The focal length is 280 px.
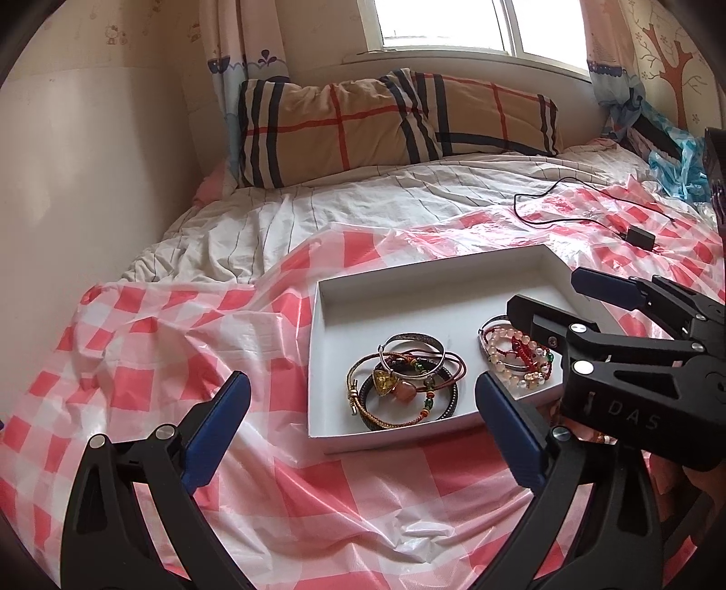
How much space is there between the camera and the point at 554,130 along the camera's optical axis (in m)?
0.760

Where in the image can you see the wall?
(91, 181)

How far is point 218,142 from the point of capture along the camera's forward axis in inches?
34.97

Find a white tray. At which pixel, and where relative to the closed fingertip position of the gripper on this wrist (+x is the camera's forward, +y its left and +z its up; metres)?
(408, 290), offset (0.185, -0.055, 0.040)

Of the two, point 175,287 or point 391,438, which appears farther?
point 175,287

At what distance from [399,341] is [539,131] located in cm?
103.0

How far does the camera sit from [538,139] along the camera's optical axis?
75.7 cm

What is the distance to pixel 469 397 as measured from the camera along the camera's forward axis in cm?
20.5

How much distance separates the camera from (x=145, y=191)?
63.3 cm

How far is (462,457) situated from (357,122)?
84.6cm

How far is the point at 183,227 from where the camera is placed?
2.206ft

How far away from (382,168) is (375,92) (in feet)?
0.883

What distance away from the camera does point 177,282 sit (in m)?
0.434

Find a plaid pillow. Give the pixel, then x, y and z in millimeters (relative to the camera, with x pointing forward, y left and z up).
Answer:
(389, 122), at (726, -88, 523)

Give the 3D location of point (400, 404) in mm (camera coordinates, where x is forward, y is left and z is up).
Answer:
(213, -32, -88)

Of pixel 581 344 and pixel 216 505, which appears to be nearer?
pixel 581 344

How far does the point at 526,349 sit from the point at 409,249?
0.233 m

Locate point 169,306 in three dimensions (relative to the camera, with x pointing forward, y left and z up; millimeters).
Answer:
(378, 310, -17)

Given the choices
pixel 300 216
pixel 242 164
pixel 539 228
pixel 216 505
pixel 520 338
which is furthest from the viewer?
pixel 242 164

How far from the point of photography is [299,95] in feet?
2.291
